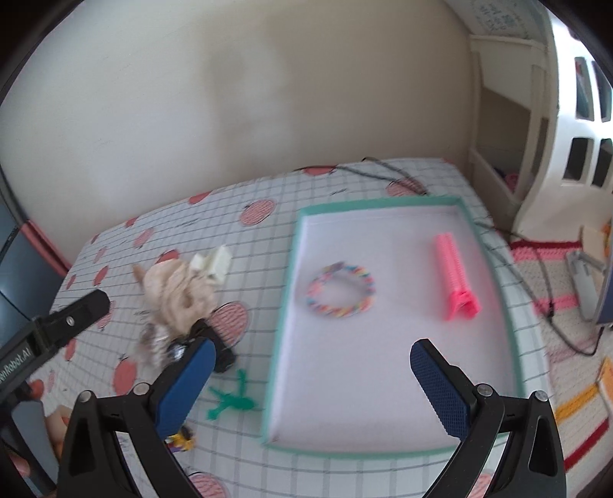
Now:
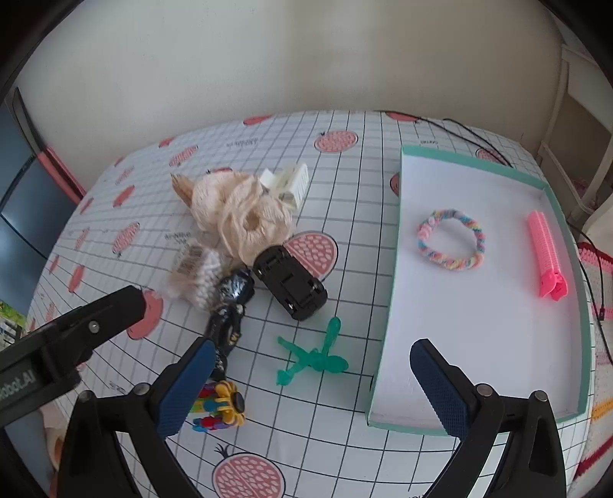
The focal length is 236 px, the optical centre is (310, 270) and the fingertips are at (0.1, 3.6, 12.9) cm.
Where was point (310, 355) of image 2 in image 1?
[230, 397]
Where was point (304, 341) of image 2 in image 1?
[226, 387]
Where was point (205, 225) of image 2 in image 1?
[155, 306]
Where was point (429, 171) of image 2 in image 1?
[325, 226]
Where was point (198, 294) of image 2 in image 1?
[154, 359]
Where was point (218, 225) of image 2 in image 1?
[162, 306]
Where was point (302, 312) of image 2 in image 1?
[218, 367]
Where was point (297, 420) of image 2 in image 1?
[229, 445]
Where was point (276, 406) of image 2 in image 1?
[212, 435]
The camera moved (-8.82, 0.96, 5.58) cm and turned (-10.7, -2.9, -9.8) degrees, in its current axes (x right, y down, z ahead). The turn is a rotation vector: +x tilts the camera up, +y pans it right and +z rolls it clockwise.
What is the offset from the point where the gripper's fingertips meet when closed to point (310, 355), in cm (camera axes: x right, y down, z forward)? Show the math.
Match in image 1: (230, 397)
Lens distortion: too large to triangulate
Depth by eye ≈ 17.8 cm
Right of the camera ≈ 0.0 cm
Down from the camera ≈ 6.7 cm
Offset = (right, down, depth) − fingertips = (0.0, 6.7, 17.8) − (0.1, 3.6, 12.9) = (-0.1, 3.1, 4.9) cm
If I closed now, would that point be between the fingertips? no
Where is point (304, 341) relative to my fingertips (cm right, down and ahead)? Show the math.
Match in image 1: (226, 387)
Lens distortion: too large to triangulate
Depth by eye ≈ 18.6 cm
Right of the camera ≈ -0.5 cm
Down from the camera ≈ 5.8 cm
Offset = (right, down, depth) − fingertips = (-0.5, 5.8, 18.6) − (0.1, 3.6, 12.9) = (-0.6, 2.2, 5.7) cm
If I closed now, would that point be between the fingertips? no
